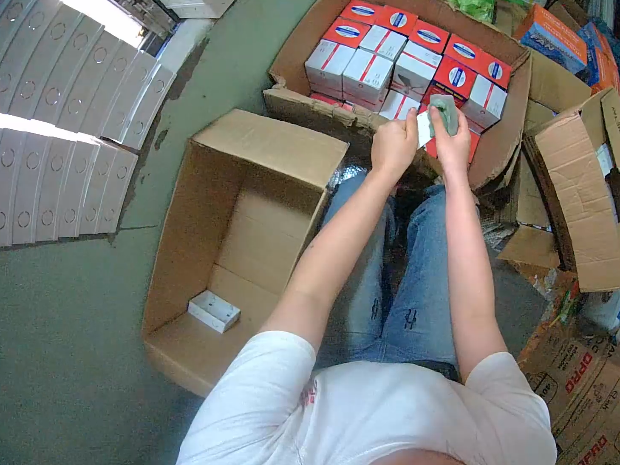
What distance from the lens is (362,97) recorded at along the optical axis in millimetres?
735

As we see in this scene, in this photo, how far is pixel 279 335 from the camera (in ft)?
0.841

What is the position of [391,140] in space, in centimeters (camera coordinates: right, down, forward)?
(12.6, -14.4, 37.7)

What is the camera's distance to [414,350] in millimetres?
411

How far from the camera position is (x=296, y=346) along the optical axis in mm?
253

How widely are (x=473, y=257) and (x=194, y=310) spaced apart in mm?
707

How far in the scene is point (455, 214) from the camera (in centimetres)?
34.8

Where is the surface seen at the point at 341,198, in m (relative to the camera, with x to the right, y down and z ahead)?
(0.053, -0.058, 0.437)

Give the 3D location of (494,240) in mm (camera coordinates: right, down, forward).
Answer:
(774, 27, 903)

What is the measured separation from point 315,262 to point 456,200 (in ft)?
0.754

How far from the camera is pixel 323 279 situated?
1.067ft

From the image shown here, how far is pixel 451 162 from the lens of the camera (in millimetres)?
357

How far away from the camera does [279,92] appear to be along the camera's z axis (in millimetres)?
542

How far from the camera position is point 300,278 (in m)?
0.324
